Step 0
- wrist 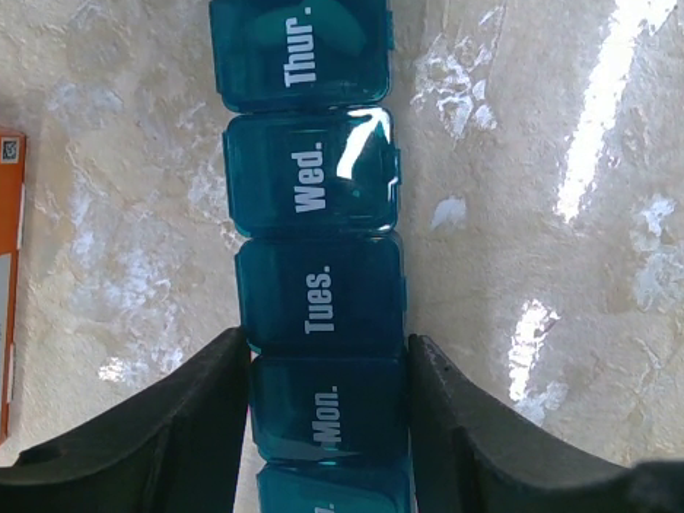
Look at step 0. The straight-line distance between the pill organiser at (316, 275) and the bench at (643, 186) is 8.4 cm.
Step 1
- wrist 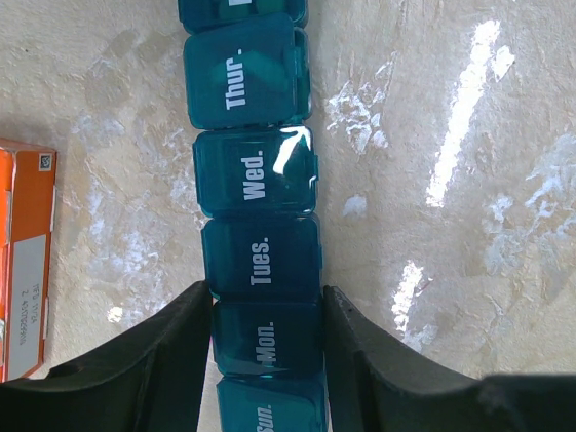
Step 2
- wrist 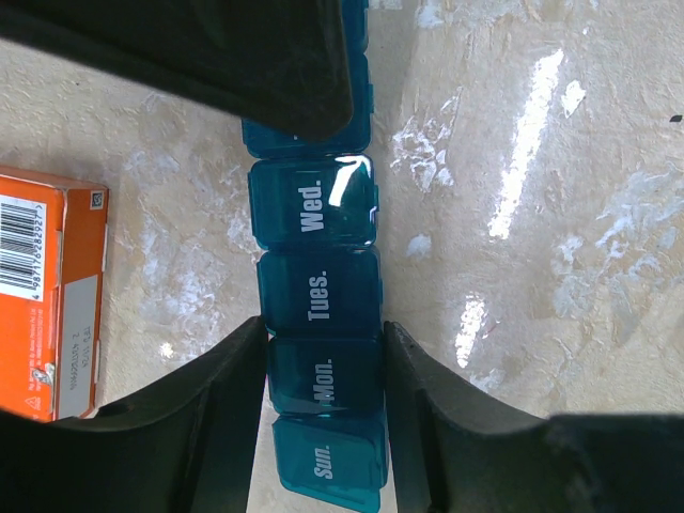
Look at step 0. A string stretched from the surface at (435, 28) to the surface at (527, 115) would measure 3.1 cm.
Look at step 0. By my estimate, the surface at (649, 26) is 13.1 cm from the camera.
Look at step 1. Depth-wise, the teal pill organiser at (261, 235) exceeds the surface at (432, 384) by 6.7 cm.
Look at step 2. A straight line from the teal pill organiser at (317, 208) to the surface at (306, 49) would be 6.1 cm long.
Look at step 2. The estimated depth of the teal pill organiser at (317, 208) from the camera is 12.7 cm.
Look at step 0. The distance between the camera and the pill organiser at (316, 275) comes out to 13.1 cm.
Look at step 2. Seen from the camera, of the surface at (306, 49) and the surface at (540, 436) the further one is the surface at (306, 49).
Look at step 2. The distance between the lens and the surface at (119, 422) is 6.2 cm.
